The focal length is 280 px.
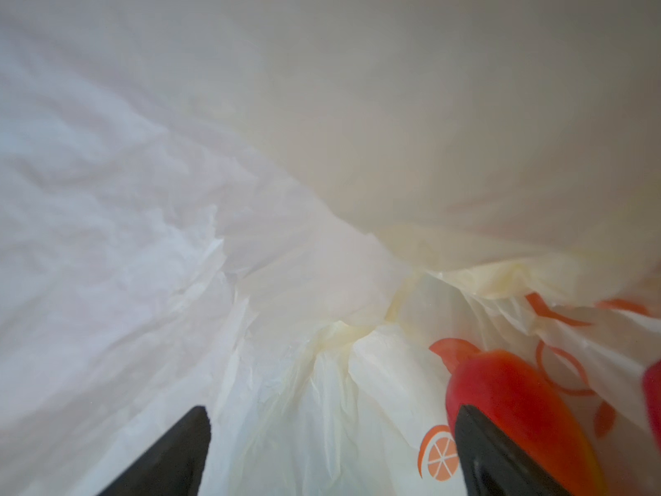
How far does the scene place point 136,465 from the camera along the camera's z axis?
6.6cm

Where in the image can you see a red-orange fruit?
(514, 395)

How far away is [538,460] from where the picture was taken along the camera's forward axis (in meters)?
0.090

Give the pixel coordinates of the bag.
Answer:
[330, 257]

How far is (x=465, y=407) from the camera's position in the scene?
0.086 m

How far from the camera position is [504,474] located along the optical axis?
64 mm
